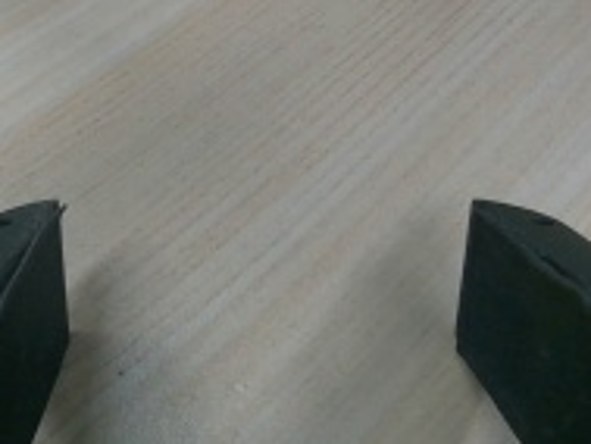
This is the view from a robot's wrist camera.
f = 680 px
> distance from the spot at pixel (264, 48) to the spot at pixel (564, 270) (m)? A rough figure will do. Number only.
0.11
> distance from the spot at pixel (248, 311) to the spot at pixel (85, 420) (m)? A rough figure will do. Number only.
0.04
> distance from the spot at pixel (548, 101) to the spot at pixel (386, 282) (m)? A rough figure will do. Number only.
0.07
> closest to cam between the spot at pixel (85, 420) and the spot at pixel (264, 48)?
spot at pixel (85, 420)
